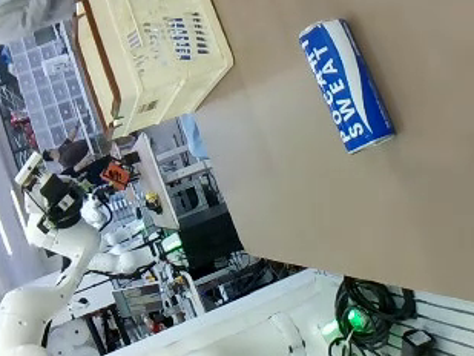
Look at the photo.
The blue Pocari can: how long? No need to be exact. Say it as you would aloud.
Thirteen centimetres.

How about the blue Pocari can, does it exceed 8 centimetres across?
No.

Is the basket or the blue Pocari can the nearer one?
The blue Pocari can.

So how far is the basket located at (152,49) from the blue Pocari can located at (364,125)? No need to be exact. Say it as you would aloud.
Forty-three centimetres.

